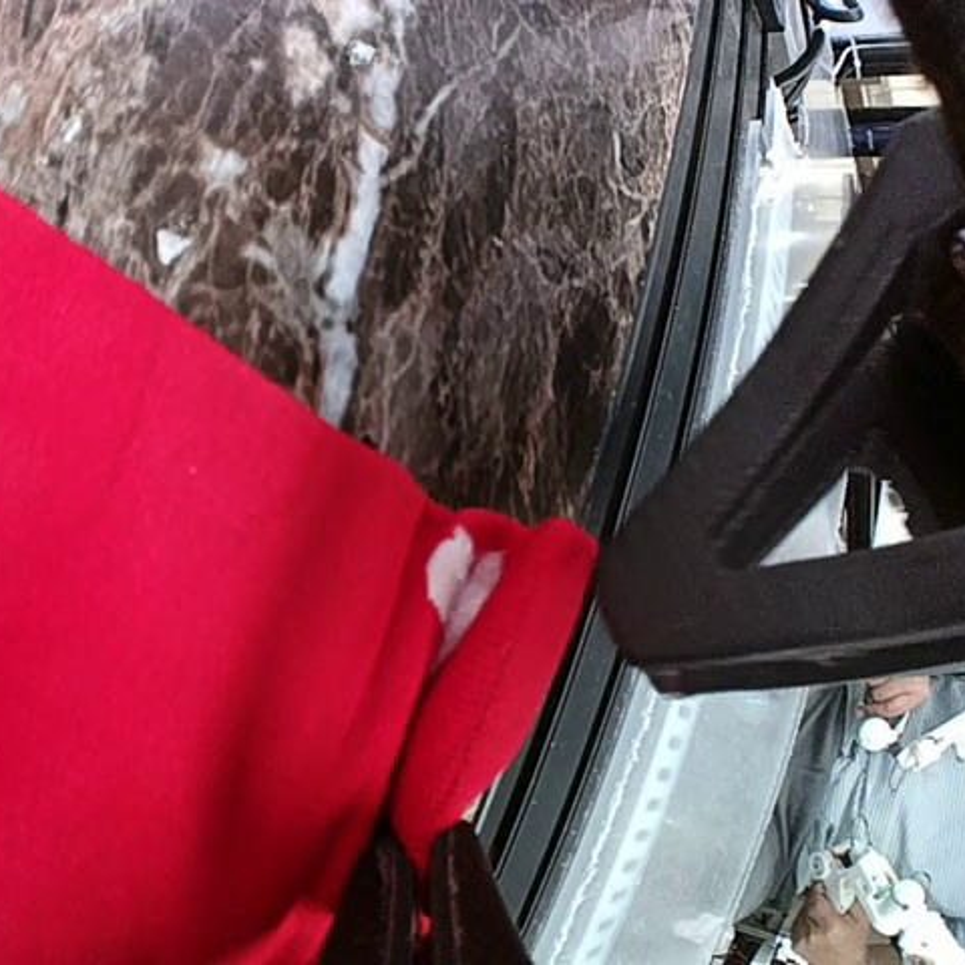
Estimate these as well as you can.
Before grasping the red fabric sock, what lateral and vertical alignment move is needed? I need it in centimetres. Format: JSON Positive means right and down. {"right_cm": -2.8, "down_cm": -5.1}
